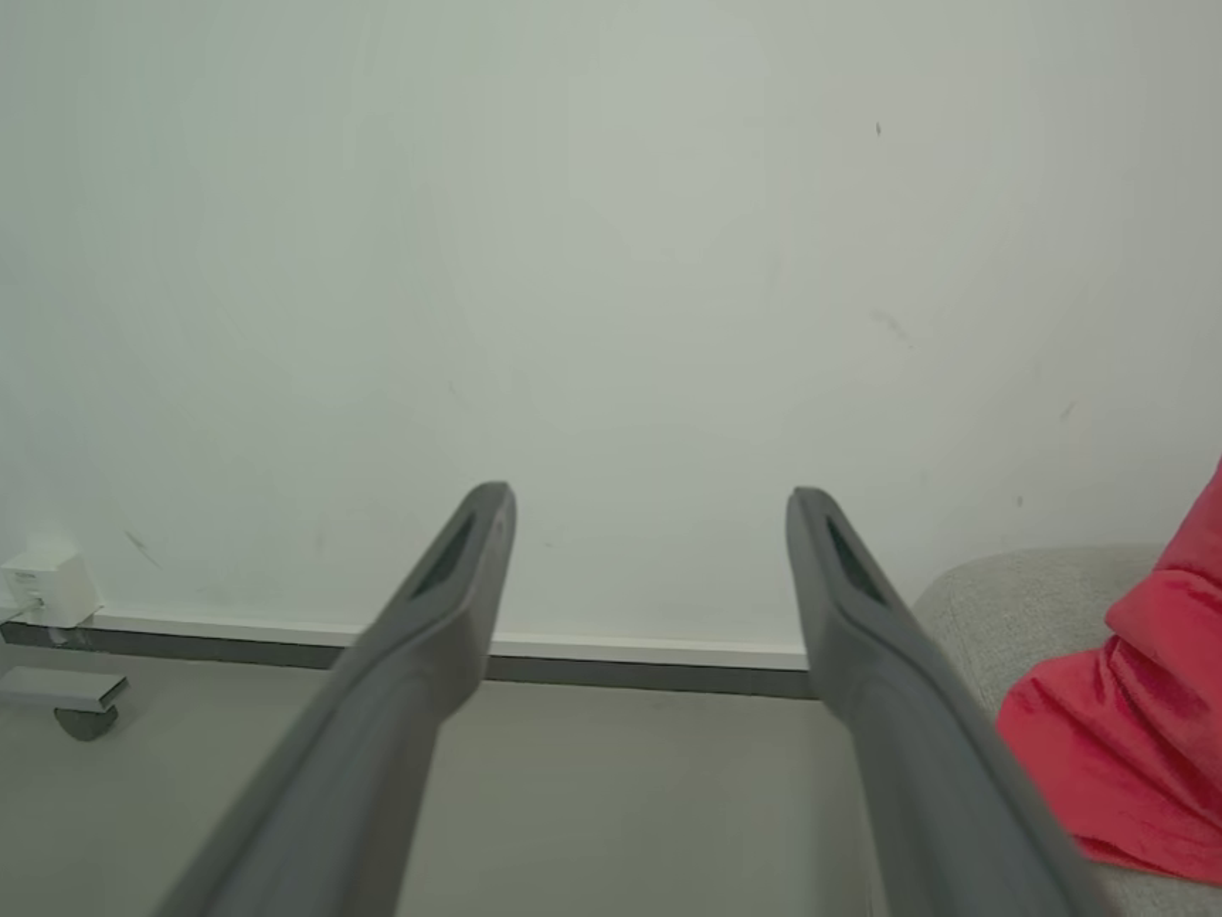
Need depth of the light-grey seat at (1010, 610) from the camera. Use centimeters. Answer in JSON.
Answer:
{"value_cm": 39.2}
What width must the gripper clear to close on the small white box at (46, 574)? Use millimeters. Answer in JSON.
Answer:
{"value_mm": 93}
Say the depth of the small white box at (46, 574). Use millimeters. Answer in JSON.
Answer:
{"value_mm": 849}
